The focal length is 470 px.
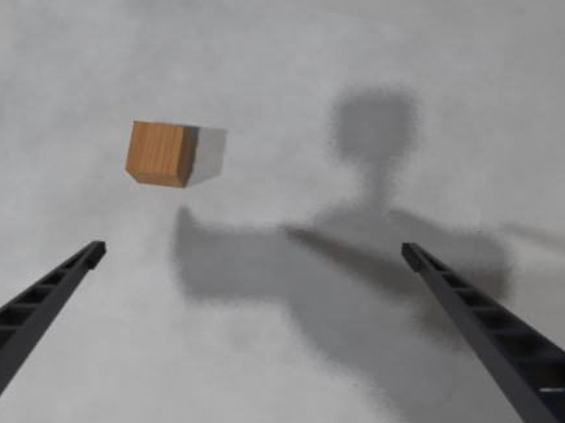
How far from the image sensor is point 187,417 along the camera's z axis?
24.4cm

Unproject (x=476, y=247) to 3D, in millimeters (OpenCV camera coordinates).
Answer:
(107, 20, 271)

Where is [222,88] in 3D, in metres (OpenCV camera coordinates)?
(-0.037, -0.075, 0.285)

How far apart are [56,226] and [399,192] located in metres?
0.199

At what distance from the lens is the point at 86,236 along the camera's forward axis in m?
0.261

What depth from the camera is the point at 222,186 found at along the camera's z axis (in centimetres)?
27.2

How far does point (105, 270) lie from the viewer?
25.8 cm

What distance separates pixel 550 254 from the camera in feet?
0.894

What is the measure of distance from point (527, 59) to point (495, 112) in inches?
1.64

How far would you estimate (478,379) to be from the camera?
0.256 meters

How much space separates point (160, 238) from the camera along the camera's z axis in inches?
10.37

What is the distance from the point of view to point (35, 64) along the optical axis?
28.3 cm

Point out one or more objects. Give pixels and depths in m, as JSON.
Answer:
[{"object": "cube", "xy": [159, 155], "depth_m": 0.245}]
